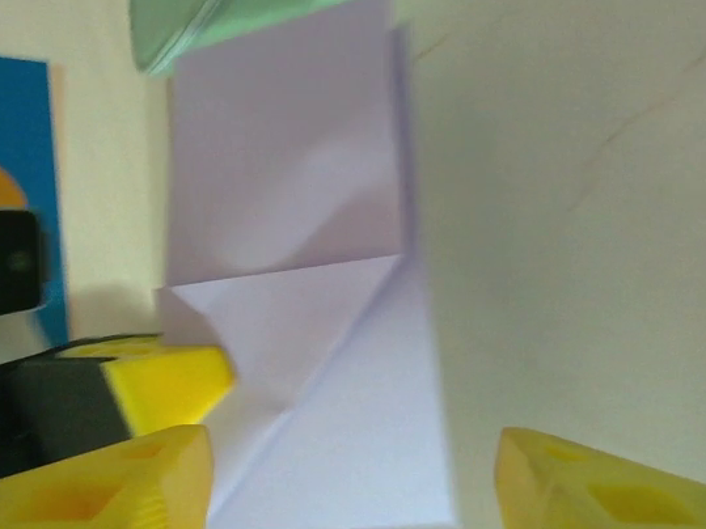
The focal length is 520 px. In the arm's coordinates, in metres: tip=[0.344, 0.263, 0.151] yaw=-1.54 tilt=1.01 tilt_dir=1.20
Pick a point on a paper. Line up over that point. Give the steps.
Paper: at (311, 333)
Where the gripper would land: (698, 340)
Offset right in the image ~ -0.072 m
Offset up in the image ~ 0.002 m
Image right, in the arm's axes = (cos(yaw), sin(yaw)) = (cos(-1.54), sin(-1.54)) = (0.031, -1.000)
Image up, in the arm's axes = (-sin(yaw), cos(yaw)) = (1.000, 0.031)
Move = offset right * image right + offset up * image up = -0.072 * (0.031, -1.000) + 0.002 * (1.000, 0.031) = (0.000, 0.072) m
Goal = tip + move = (0.344, 0.263) + (0.000, 0.072) = (0.344, 0.335) m
Distance to move = sqrt(0.000**2 + 0.072**2) = 0.072 m
Lined up before the move (within 0.02 m)? 0.072 >= 0.02, so no
